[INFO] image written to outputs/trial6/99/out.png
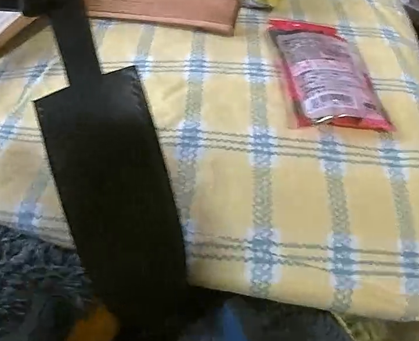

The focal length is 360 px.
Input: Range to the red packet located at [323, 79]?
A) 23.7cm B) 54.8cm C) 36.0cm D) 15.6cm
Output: D) 15.6cm
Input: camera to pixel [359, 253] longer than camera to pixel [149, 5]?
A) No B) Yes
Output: A) No
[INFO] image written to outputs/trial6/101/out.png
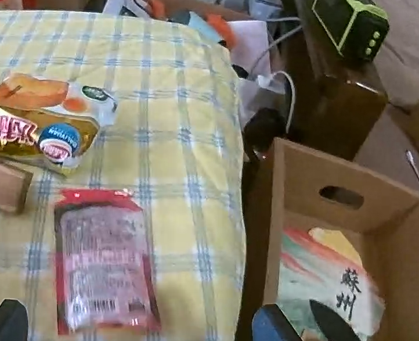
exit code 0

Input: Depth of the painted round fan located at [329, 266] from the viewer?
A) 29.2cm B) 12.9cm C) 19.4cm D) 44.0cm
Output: D) 44.0cm
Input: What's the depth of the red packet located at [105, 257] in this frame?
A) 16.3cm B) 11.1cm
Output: A) 16.3cm
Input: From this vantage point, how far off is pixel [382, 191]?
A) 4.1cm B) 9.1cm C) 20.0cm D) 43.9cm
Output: D) 43.9cm
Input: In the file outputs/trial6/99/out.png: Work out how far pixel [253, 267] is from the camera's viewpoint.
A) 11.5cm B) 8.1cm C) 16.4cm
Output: A) 11.5cm
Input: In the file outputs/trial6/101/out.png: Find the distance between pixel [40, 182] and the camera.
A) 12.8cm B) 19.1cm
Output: B) 19.1cm
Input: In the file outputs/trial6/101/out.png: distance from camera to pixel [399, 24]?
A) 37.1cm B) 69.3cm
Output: B) 69.3cm
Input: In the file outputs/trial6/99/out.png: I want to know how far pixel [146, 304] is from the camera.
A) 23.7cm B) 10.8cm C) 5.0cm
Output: B) 10.8cm
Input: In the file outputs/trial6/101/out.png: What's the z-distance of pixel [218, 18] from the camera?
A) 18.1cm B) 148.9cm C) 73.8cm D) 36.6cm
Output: C) 73.8cm
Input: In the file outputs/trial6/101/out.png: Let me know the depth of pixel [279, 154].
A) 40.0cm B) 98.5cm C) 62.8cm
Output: A) 40.0cm
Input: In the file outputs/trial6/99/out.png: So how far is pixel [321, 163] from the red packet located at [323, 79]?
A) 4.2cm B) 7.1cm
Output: A) 4.2cm
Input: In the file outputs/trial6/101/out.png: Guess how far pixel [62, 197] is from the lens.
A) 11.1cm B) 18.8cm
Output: B) 18.8cm
